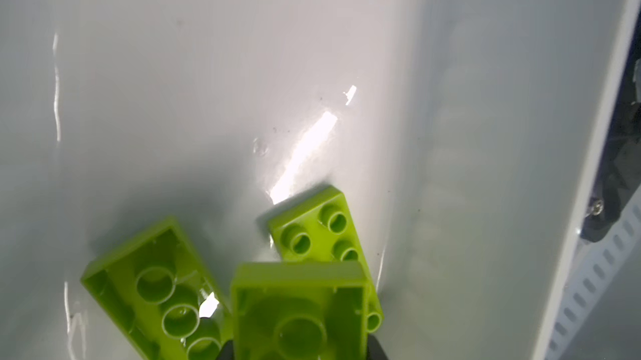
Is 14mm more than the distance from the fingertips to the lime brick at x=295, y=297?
No
